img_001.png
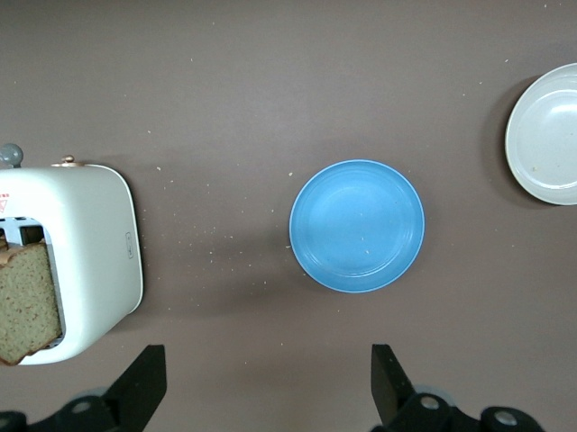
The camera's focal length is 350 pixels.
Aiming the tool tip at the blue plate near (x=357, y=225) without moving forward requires 0.109 m right and 0.021 m up.
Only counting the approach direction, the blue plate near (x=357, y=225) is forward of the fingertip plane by 0.368 m.
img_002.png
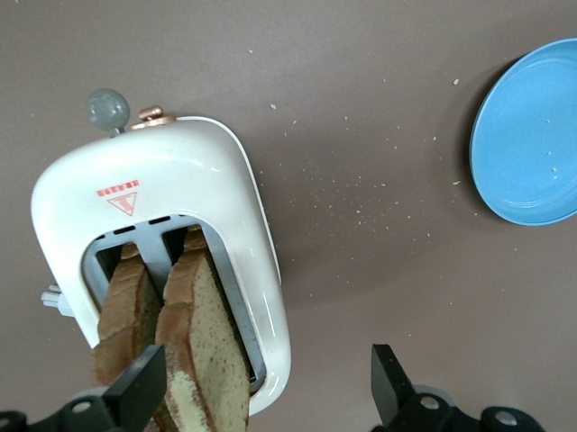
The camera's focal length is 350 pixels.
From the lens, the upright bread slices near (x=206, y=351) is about 0.184 m away.
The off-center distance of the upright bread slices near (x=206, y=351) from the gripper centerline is 0.035 m left.
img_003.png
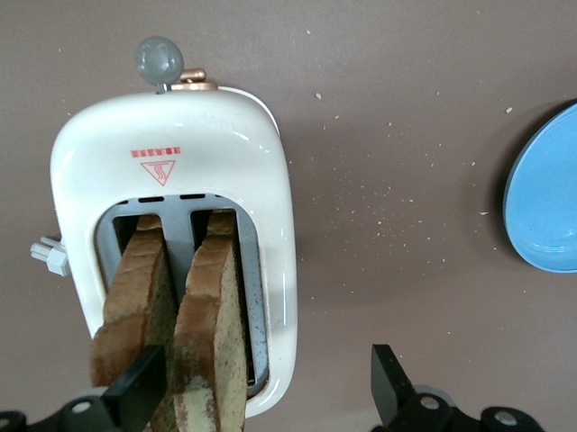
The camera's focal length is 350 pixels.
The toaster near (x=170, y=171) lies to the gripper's left.
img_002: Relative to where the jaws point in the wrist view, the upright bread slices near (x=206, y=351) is 0.009 m down.
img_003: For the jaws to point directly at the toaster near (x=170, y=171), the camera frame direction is up.
